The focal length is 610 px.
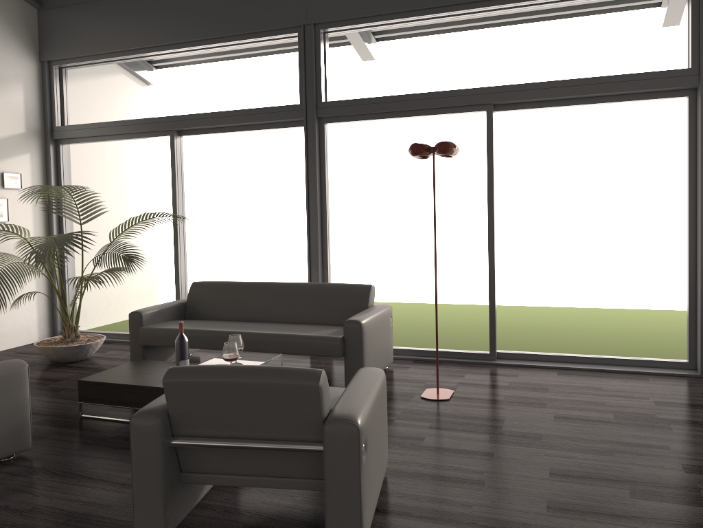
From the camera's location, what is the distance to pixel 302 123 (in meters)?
5.85

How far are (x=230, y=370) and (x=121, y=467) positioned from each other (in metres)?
1.32

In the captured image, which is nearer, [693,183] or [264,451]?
[264,451]

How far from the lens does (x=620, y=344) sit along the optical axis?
5880 millimetres

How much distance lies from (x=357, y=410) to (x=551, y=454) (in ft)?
4.72

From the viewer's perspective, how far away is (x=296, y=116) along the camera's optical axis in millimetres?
5735

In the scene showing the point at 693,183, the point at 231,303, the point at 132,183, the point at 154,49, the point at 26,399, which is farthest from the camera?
the point at 132,183

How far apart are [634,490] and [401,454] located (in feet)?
3.77

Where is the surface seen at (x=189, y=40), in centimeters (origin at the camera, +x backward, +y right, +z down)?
(-606, -161, -198)

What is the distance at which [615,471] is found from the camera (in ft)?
9.91

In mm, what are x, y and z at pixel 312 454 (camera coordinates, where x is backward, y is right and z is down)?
(-2404, -153, 846)

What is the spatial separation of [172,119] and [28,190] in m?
1.83

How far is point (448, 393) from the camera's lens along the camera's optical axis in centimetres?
436

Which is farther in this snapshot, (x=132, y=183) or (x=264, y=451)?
(x=132, y=183)

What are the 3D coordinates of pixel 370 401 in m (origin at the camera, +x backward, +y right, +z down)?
(-2.56, 0.08, 0.67)

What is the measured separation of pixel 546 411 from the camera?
3956 millimetres

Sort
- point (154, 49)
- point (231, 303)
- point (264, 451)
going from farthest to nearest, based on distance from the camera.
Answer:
1. point (154, 49)
2. point (231, 303)
3. point (264, 451)

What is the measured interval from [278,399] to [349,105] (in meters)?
3.72

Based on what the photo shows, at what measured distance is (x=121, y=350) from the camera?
609 cm

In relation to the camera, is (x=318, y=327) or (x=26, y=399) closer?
(x=26, y=399)

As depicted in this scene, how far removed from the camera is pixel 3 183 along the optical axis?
626 cm

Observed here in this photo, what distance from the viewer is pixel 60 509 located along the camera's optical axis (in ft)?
9.06

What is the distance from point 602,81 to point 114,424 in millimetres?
4372
